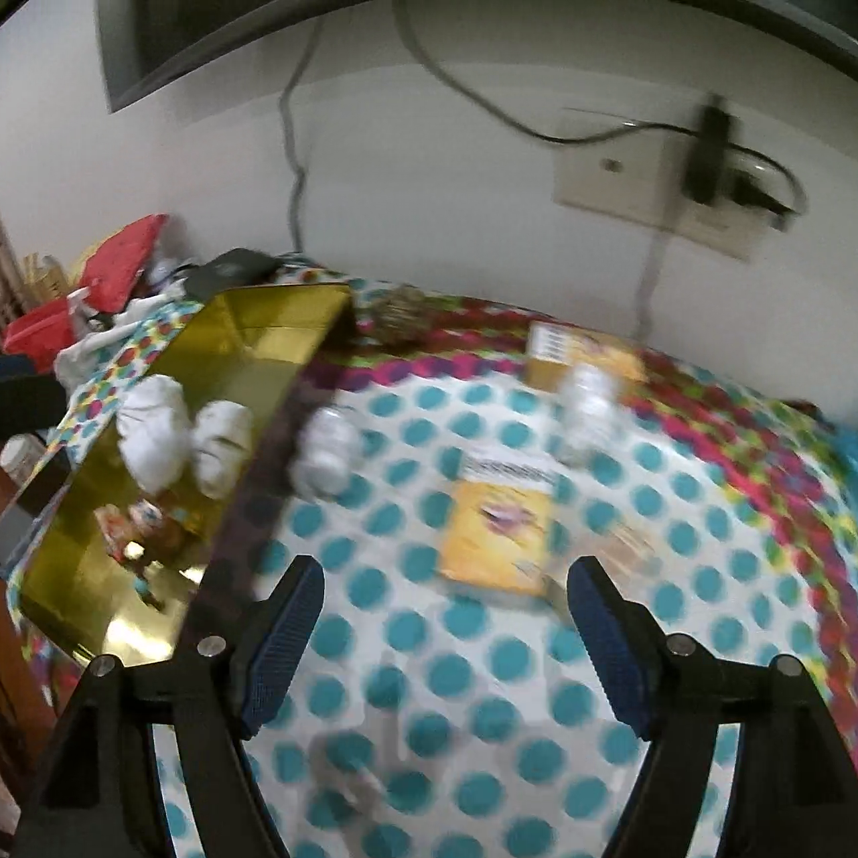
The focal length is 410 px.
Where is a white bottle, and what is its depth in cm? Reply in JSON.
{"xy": [329, 453], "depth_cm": 24.0}
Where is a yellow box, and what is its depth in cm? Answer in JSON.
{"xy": [499, 530], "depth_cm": 20.8}
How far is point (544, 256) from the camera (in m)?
0.335
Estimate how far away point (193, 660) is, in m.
0.063
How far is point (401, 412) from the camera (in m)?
0.301
